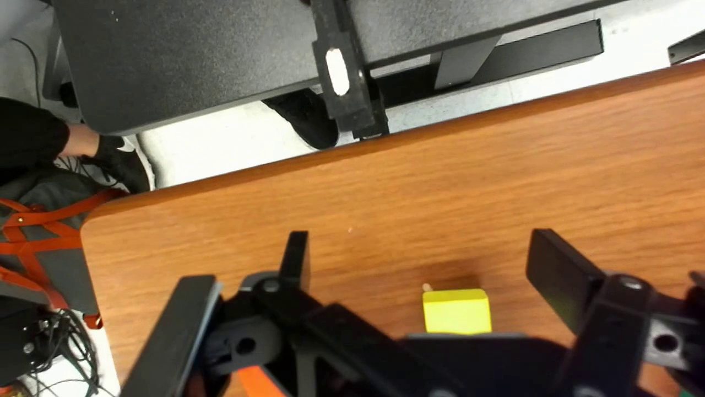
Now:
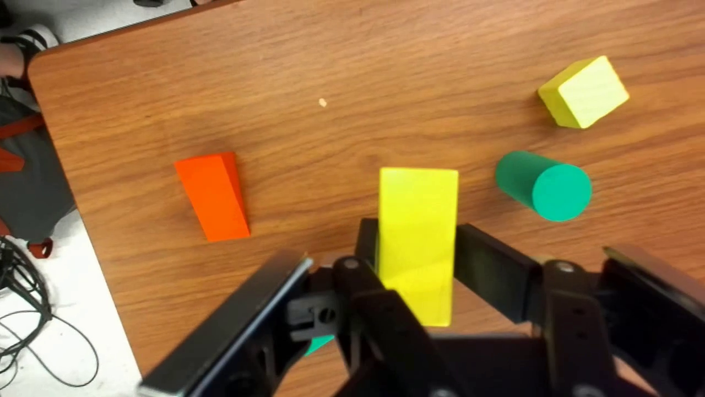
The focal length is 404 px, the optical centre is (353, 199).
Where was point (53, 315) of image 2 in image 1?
[100, 387]
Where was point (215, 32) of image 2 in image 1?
[295, 198]
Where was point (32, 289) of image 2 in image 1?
[83, 358]
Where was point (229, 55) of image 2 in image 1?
[311, 226]
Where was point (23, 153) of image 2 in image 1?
hidden
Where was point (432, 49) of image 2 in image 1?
[581, 230]
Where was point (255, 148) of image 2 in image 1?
hidden
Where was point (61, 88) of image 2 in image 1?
[114, 253]
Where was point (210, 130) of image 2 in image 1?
hidden
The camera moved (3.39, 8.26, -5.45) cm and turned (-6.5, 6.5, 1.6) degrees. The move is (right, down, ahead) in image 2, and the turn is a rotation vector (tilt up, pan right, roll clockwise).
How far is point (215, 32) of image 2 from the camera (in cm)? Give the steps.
In image 1: (295, 198)
Lens distortion: small
Without the rotation = (295, 198) rotated by (6.5, -6.5, -1.6) degrees = (246, 154)
Disparity in y = 154 - 32 = 122 px
Pixels from centre = 154 - 199 = -45 px
Depth = (focal length * move down - pixels from centre * move ahead) / disparity = (404 * 8.26 - (-45) * (-5.45)) / 122 = (3337.04 - 245.25) / 122 = 3091.79 / 122 = 25.3 cm
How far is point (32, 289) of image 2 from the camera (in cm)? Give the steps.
In image 1: (83, 358)
Lens distortion: small
Without the rotation = (83, 358) rotated by (6.5, -6.5, -1.6) degrees = (28, 327)
Disparity in y = 327 - 289 = 38 px
Pixels from centre = 327 - 199 = 128 px
Depth = (focal length * move down - pixels from centre * move ahead) / disparity = (404 * 8.26 - 128 * (-5.45)) / 38 = (3337.04 - (-697.6)) / 38 = 4034.64 / 38 = 106.2 cm
